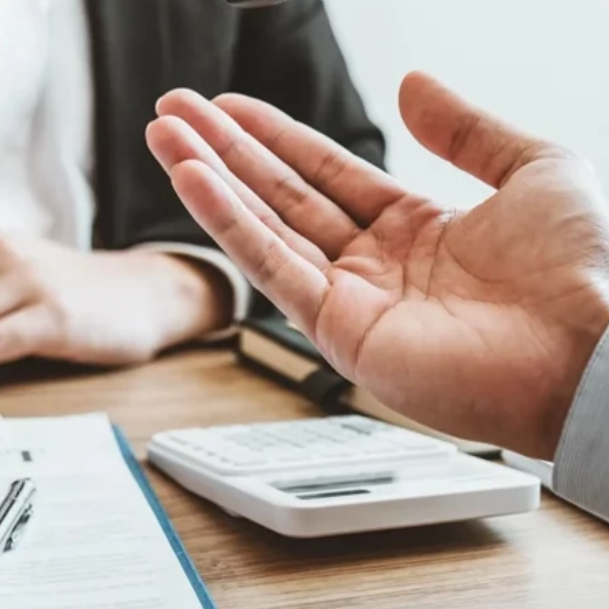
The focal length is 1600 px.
1. farther from camera: the white calculator at (339, 475) than the black book at (320, 374)? Reply YES or NO.
NO.
2. Tell me how far it is between the black book at (320, 374) and the white calculator at (339, 475). I need it in centimeters.
About 15.7 cm.
3. how far away is the surface at (594, 477) from the camera in this shot
I need it in centimeters.
About 54.1 cm.
